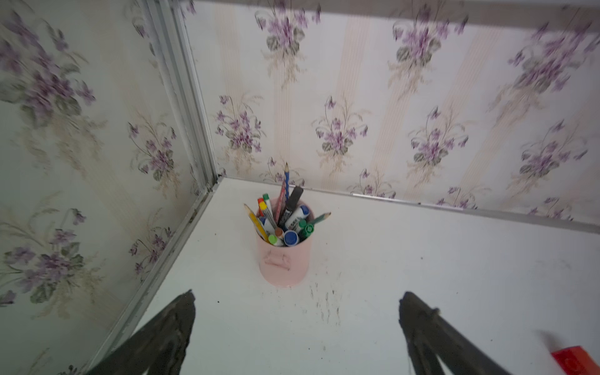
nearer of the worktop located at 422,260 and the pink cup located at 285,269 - The pink cup.
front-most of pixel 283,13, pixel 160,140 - Pixel 283,13.
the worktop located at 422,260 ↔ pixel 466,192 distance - 24 centimetres.
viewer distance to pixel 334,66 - 40 centimetres.
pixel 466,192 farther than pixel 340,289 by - 16 centimetres.
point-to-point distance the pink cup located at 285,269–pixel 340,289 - 11 centimetres.
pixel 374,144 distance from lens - 49 centimetres.
